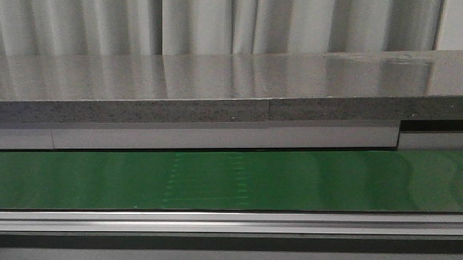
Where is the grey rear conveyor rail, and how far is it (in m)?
(433, 135), 0.669 m
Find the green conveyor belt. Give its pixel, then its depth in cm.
(291, 180), 40.5 cm
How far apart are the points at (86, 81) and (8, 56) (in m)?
0.25
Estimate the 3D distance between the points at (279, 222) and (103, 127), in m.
0.43
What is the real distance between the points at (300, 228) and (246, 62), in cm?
95.7
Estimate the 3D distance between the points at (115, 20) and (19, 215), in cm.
103.6
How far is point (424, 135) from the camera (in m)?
0.67
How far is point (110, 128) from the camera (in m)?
0.69
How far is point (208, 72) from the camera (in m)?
1.24
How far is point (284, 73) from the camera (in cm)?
129.0
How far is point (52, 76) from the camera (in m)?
1.36
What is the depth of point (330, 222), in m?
0.36
